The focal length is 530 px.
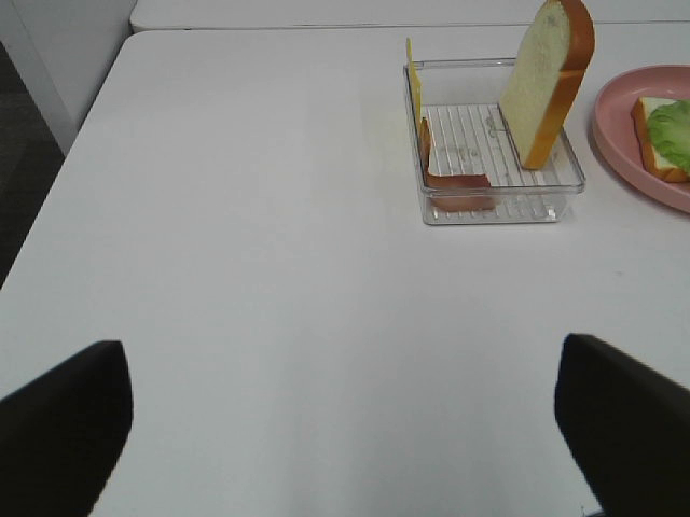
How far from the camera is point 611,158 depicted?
0.50 m

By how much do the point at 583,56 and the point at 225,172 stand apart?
1.071 ft

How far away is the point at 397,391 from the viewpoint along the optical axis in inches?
14.49

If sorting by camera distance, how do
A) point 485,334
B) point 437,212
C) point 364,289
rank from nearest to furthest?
1. point 485,334
2. point 364,289
3. point 437,212

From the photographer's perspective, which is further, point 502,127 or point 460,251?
point 502,127

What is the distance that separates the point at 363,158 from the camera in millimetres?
526

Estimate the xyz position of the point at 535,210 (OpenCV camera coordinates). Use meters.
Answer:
(0.167, -0.021, 0.463)

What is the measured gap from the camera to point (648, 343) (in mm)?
391

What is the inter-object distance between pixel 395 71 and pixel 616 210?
0.29 m

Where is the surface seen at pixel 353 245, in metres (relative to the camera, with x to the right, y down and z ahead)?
(0.009, 0.009, 0.454)

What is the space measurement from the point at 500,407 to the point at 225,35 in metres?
0.55

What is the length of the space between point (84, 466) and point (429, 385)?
0.30 meters

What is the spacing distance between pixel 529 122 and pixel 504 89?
0.291 feet

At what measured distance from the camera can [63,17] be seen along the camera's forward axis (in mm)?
530

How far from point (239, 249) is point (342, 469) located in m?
0.20

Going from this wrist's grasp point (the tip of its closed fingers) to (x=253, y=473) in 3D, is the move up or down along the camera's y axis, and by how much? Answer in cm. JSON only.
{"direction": "down", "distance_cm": 11.7}

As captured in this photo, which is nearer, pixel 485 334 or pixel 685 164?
pixel 485 334

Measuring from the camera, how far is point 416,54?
0.64 metres

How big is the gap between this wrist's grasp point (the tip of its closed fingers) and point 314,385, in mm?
262

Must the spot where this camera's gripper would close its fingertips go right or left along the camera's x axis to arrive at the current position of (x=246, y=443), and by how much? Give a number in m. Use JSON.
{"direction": "left", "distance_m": 0.062}

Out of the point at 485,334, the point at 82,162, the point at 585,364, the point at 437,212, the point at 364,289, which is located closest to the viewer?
the point at 585,364

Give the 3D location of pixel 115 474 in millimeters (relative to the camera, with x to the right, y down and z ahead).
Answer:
(-141, 149, 335)

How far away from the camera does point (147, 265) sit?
17.36 inches

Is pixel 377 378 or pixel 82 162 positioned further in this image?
pixel 82 162

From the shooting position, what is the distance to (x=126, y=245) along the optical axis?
1.495 ft

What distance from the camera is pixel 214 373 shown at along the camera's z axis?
1.242 ft

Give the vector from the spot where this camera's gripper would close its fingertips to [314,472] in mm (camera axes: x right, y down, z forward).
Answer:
(-18, 117, 213)
